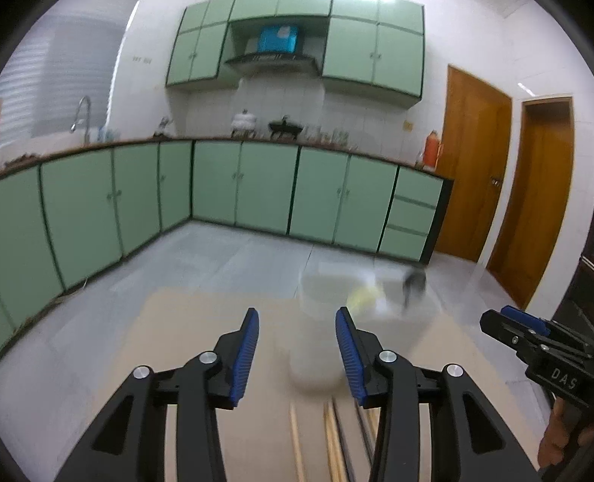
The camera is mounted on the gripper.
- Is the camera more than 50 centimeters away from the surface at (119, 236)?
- Yes
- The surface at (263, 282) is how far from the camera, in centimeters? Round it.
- Approx. 128 centimeters
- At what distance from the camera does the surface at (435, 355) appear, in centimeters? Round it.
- Approx. 28 centimeters
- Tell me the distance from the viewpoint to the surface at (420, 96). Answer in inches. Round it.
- Approx. 51 inches
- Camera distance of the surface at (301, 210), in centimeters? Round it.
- Approx. 176 centimeters
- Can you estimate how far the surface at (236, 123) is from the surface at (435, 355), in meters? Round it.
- Approx. 2.06 meters
